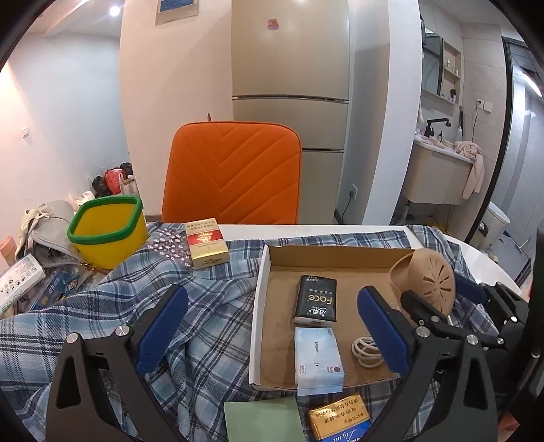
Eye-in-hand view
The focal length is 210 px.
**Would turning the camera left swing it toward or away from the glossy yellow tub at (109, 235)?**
toward

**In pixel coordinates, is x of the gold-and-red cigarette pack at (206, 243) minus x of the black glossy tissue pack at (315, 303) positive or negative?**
negative

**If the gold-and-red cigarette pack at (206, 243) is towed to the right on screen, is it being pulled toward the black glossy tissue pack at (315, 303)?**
yes

